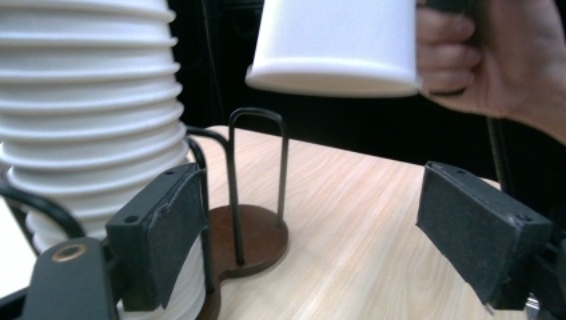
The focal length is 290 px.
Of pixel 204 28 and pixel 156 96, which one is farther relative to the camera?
pixel 204 28

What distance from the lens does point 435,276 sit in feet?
0.851

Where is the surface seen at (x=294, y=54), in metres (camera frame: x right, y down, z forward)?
(0.005, -0.044, 0.120)

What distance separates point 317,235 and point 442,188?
23.7cm

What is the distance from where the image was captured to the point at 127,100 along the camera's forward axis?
127 mm

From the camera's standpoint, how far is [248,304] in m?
0.227

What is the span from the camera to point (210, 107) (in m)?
1.577

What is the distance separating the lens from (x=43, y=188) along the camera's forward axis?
0.416 feet

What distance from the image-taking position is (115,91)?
125 millimetres

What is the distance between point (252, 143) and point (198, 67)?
41.92 inches

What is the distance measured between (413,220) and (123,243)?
34.3 cm

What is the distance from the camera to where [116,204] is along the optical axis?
0.456 feet

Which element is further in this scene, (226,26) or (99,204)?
(226,26)

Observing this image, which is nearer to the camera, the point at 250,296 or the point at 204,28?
the point at 250,296

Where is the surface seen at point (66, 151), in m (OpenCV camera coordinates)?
(-0.093, -0.004, 0.124)

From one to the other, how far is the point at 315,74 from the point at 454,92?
148mm

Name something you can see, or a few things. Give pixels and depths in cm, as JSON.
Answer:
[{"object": "holder", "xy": [258, 234], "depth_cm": 29.3}, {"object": "cup", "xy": [338, 43], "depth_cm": 11.5}]

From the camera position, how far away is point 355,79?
121mm
